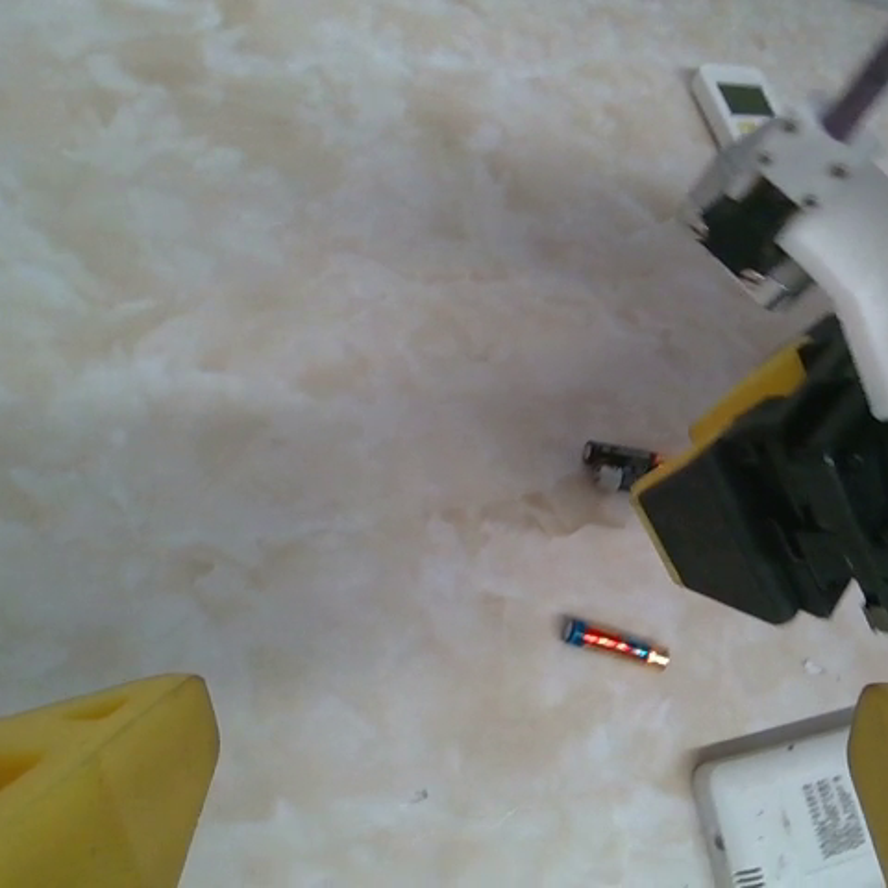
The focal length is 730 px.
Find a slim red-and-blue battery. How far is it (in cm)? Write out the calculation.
Location: (615, 641)
Opposite edges: (562, 628), (668, 655)
Span in pixels = √((668 − 562)² + (655 − 628)²) = 109 px
True span ≈ 4.5 cm
Depth = focal length × true span / span in pixels = 730 × 4.5 / 109 = 30.1 cm
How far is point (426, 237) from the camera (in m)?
0.343
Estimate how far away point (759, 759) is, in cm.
27.6
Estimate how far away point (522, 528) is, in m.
0.299
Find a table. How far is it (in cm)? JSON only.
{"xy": [393, 500], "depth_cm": 28.5}
